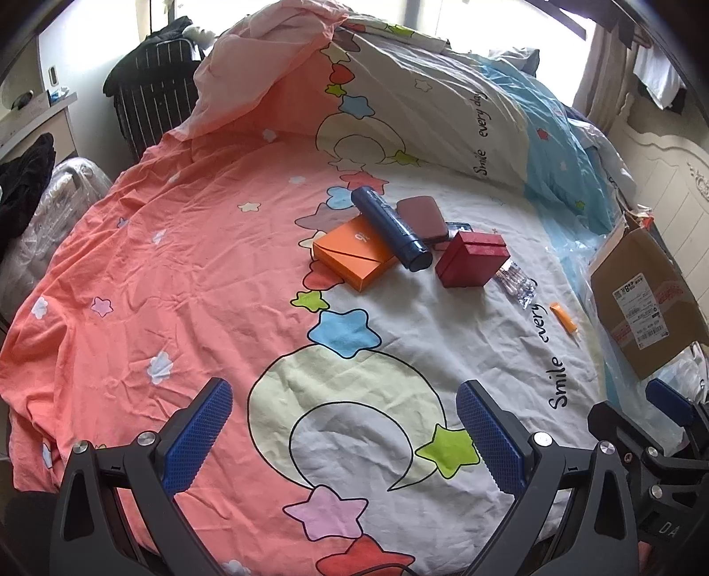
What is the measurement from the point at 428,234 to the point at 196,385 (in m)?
0.322

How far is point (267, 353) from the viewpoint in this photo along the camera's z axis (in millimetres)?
254

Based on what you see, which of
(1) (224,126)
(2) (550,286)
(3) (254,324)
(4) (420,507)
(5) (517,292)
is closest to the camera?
(4) (420,507)

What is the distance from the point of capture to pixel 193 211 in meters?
0.357

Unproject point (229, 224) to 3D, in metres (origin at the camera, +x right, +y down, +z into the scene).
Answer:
(-0.162, -0.110, 0.350)

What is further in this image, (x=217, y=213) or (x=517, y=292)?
(x=217, y=213)

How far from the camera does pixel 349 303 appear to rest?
0.294 metres

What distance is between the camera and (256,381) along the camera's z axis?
0.239 m

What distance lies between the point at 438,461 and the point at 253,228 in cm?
35.3

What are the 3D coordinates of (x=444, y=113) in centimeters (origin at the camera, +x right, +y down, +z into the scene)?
(19.8, -37.2, 41.5)

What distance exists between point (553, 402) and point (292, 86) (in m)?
0.654

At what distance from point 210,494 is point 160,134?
3.249 feet

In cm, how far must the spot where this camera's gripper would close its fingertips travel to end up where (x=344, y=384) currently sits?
12.1

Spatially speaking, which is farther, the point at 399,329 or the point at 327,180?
the point at 327,180

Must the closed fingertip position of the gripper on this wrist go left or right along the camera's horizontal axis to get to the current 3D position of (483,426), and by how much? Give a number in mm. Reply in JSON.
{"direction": "right", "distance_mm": 51}

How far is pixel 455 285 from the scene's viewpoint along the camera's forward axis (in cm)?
31.9

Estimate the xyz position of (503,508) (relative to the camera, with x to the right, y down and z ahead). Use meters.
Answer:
(0.157, 0.203, 0.177)

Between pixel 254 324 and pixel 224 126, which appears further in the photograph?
pixel 224 126

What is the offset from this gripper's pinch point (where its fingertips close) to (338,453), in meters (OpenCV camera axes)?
(-0.005, 0.095, 0.080)

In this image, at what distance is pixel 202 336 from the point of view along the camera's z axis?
255 mm

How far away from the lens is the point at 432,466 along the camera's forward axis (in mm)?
205

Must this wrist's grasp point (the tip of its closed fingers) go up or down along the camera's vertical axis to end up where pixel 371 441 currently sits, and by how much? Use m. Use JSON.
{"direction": "down", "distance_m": 0.086}

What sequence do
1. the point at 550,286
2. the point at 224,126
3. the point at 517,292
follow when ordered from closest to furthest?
the point at 517,292 < the point at 550,286 < the point at 224,126

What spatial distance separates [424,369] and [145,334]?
0.989ft

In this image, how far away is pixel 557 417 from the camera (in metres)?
0.233

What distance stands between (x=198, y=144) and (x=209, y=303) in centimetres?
39.7

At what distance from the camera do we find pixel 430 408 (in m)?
0.238
